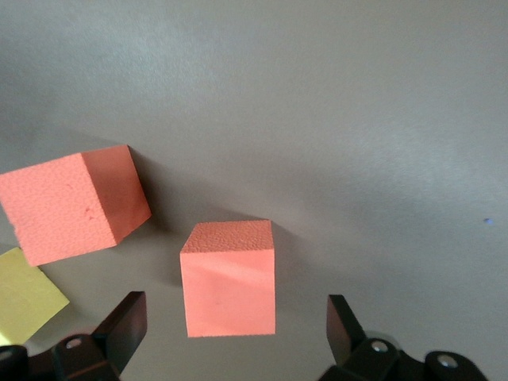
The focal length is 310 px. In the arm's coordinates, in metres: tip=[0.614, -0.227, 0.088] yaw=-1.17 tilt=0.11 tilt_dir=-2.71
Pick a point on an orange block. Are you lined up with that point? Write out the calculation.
Orange block: pixel (228, 279)
Where the gripper would land: (240, 281)
Error right in the image ≈ -0.007 m
Error up in the image ≈ 0.001 m
Image right, in the arm's axes = (cos(yaw), sin(yaw)) = (cos(-1.17), sin(-1.17)) = (0.390, -0.921)
Image up, in the arm's axes = (-sin(yaw), cos(yaw)) = (0.921, 0.390)
Move = error right × image right + error up × image up = -0.007 × (0.390, -0.921) + 0.001 × (0.921, 0.390) = (-0.002, 0.007) m
Goal = tip + move = (0.614, -0.227) + (-0.002, 0.007) = (0.612, -0.220) m
Length of the move = √((-0.002)² + 0.007²) = 0.007 m
Lined up (within 0.02 m)? 0.007 < 0.02, so yes
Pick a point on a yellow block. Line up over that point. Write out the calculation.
Yellow block: pixel (24, 298)
Where the gripper would land: (240, 281)
Error right in the image ≈ -0.169 m
Error up in the image ≈ -0.030 m
Image right, in the arm's axes = (cos(yaw), sin(yaw)) = (cos(-1.17), sin(-1.17)) = (0.390, -0.921)
Image up, in the arm's axes = (-sin(yaw), cos(yaw)) = (0.921, 0.390)
Move = error right × image right + error up × image up = -0.169 × (0.390, -0.921) + (-0.030) × (0.921, 0.390) = (-0.094, 0.144) m
Goal = tip + move = (0.614, -0.227) + (-0.094, 0.144) = (0.520, -0.083) m
Length of the move = √((-0.094)² + 0.144²) = 0.172 m
Already lined up (within 0.02 m)? 0.172 ≥ 0.02, so no
